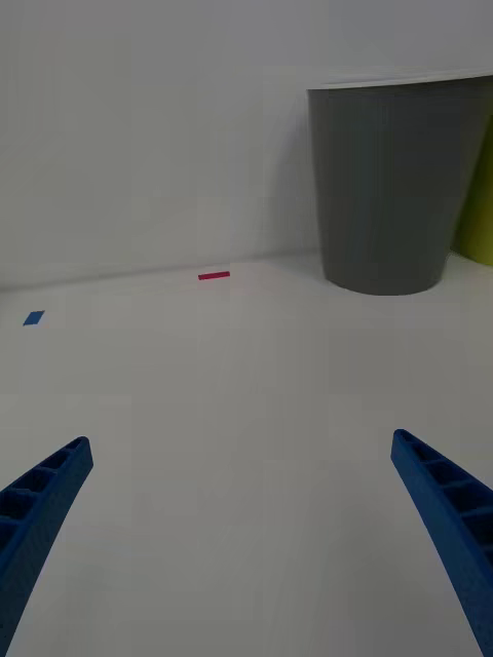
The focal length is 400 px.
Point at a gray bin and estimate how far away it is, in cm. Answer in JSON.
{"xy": [394, 186], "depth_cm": 42.0}
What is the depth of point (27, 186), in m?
0.54
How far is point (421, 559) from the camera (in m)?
0.22
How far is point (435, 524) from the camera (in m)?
0.11
